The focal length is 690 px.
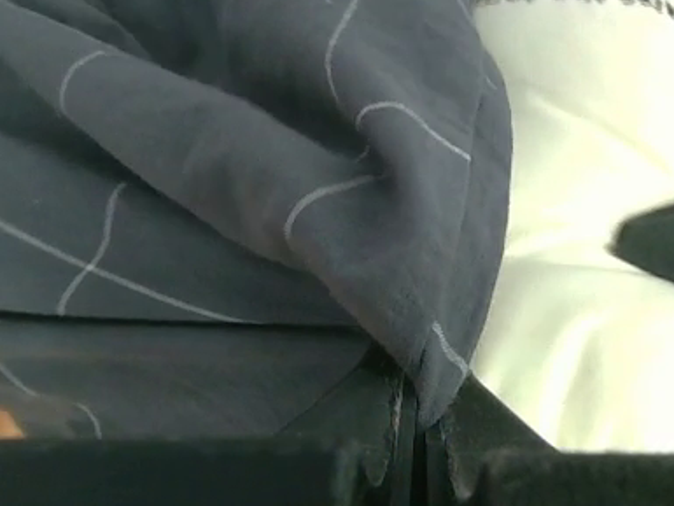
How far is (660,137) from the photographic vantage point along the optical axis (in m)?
0.199

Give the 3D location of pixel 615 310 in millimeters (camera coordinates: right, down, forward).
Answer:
(79, 16, 186)

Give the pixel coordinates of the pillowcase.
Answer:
[151,114]

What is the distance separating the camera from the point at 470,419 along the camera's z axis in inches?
3.40

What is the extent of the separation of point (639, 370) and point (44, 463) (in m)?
0.172

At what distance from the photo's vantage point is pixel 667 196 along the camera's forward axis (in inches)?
7.88

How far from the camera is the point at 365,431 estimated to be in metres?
0.083

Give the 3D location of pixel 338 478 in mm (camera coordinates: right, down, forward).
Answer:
(0, 12, 38)

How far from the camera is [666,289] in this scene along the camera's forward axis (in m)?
0.198

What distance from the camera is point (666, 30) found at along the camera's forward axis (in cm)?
20.3

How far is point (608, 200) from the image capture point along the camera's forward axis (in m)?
0.200

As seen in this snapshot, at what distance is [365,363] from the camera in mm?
110
